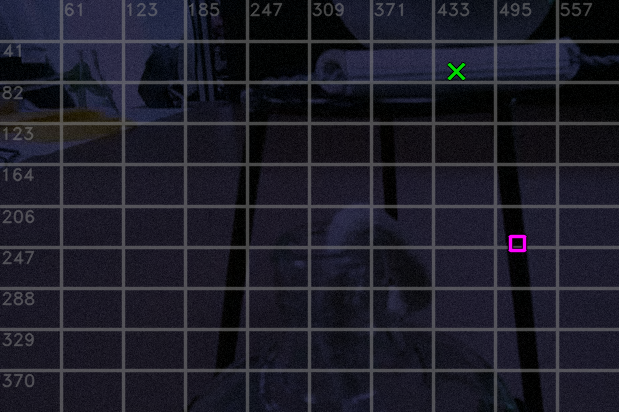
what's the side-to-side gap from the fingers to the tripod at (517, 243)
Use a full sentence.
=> Measured left/right from the fingertips, the tripod at (517, 243) sits 0.045 metres to the right.
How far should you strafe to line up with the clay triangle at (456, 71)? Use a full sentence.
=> The left/right gap between the gripper fingers and the clay triangle at (456, 71) measures 0.025 metres to the right.
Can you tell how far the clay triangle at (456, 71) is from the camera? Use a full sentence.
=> From where the picture was taken, the clay triangle at (456, 71) is about 0.127 metres away.
